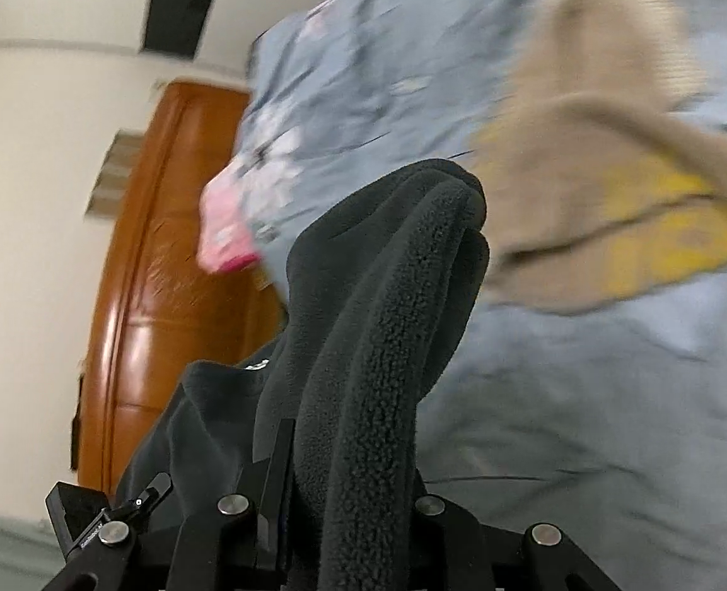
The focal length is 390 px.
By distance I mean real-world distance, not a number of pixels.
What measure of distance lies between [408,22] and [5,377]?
1.547 m

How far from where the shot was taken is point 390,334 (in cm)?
8.6

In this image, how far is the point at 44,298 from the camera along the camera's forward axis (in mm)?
1032

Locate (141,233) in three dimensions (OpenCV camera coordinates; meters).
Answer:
(-0.744, -0.228, 1.145)

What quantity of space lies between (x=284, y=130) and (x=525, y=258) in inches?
20.54

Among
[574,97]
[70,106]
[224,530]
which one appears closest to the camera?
[224,530]

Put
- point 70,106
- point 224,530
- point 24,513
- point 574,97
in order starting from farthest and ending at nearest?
point 70,106 → point 24,513 → point 574,97 → point 224,530

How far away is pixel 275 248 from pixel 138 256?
2.306ft

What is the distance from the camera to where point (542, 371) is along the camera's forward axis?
383 millimetres

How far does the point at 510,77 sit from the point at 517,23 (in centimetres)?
10.2

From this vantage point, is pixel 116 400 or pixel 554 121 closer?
pixel 554 121

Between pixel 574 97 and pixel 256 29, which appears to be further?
pixel 256 29

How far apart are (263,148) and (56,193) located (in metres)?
1.072

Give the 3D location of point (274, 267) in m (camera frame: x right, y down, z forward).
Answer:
(-0.173, -0.057, 0.744)

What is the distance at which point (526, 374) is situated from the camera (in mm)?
402

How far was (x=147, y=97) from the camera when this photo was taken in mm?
1377

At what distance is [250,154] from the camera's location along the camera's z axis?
0.739 m

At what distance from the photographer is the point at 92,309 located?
110.9 centimetres

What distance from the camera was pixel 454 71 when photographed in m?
0.500

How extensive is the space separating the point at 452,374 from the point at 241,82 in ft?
5.684

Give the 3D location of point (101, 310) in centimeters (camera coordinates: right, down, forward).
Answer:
(-84.2, 3.1, 104.3)

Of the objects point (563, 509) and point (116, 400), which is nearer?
point (563, 509)

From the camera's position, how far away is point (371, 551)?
0.190 ft
